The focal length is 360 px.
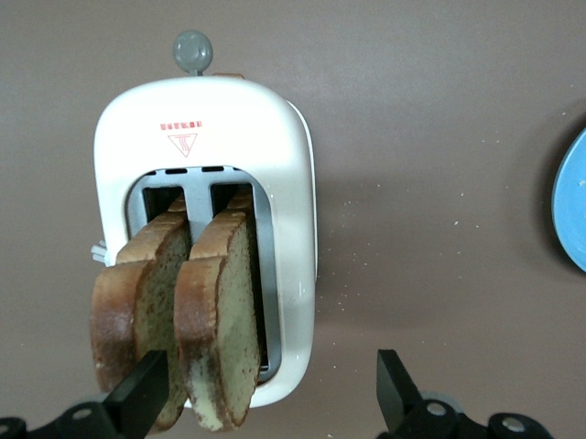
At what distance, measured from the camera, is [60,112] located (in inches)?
13.86

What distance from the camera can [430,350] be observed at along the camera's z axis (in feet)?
1.33

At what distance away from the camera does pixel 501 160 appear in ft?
1.15

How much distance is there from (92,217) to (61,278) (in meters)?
0.09

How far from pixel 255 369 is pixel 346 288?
19.1 cm

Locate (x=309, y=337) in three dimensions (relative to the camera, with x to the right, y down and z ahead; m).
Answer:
(0.009, 0.075, 0.234)

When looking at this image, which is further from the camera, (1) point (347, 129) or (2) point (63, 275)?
(2) point (63, 275)

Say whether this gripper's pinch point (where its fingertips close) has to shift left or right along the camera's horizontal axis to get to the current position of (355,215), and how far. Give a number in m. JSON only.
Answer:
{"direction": "right", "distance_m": 0.072}

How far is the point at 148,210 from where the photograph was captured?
21.5 centimetres

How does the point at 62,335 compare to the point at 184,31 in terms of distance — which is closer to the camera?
the point at 184,31

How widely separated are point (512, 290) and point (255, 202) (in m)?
0.32

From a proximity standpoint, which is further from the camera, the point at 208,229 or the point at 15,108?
the point at 15,108

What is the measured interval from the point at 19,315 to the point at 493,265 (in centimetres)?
54.0

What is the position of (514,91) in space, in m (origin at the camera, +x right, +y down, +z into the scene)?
(0.207, -0.125, 0.334)

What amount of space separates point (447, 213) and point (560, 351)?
8.48 inches

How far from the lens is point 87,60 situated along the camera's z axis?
0.34 metres

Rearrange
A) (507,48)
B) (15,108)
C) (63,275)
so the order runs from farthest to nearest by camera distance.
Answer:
(63,275) → (15,108) → (507,48)

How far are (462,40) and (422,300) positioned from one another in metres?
0.26

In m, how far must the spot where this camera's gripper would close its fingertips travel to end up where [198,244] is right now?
0.07

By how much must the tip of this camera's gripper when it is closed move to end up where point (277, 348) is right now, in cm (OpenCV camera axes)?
(-0.1, 1.9, 6.5)

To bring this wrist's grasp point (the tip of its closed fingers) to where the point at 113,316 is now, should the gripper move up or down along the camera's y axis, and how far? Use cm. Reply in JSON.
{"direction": "up", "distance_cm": 2.2}

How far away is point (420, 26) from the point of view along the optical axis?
32.3 cm

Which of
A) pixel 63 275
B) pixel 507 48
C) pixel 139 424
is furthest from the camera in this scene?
pixel 63 275

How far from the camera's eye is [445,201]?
0.36m

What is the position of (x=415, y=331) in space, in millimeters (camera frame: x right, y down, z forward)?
(135, 122, 400)

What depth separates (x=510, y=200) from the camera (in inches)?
14.12

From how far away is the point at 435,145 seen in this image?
34.9 cm
